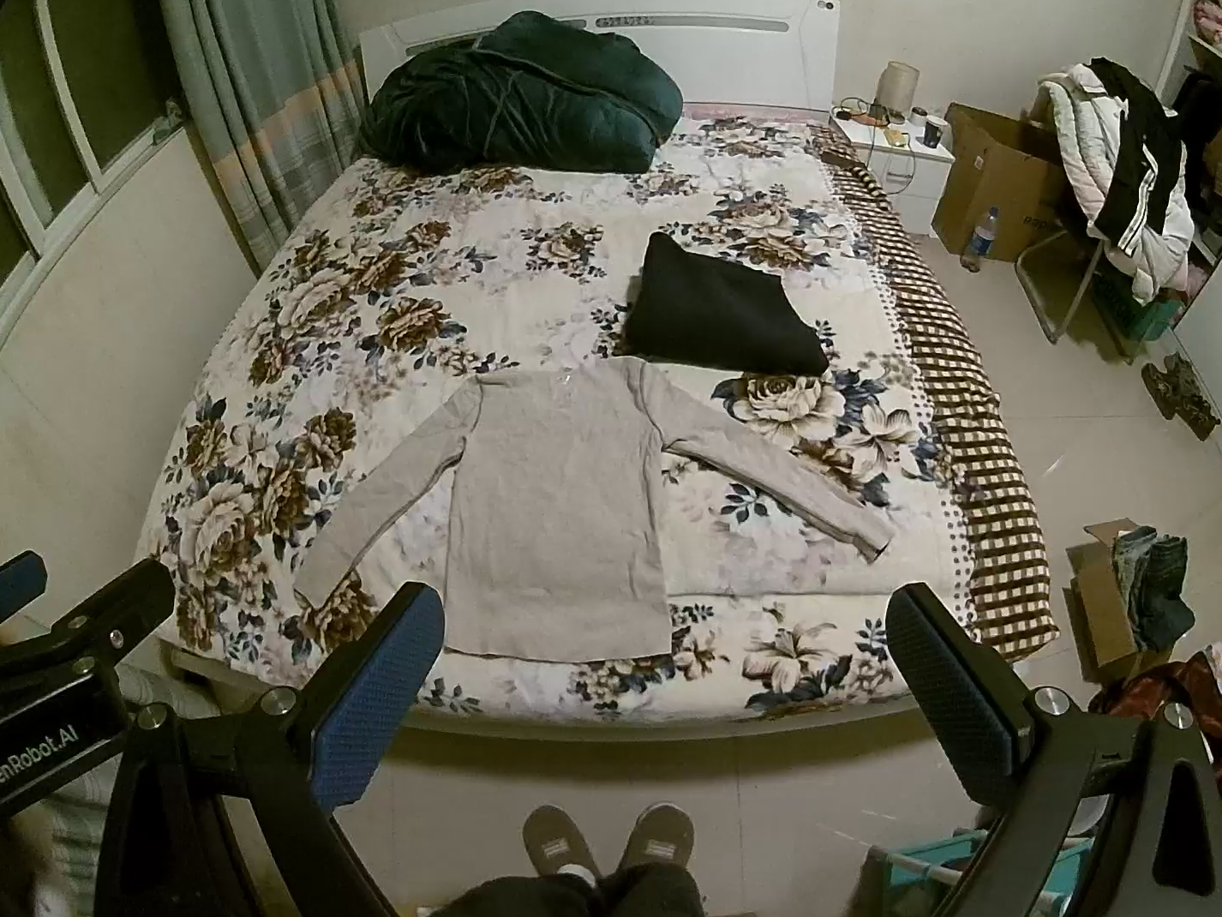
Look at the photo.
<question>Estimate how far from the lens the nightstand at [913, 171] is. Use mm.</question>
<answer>Roughly 1769 mm.</answer>
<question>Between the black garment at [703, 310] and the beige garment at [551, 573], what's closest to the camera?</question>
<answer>The beige garment.</answer>
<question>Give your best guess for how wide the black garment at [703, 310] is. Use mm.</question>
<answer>Roughly 348 mm.</answer>
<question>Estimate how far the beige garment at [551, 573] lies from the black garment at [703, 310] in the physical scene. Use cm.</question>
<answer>Roughly 52.7 cm.</answer>
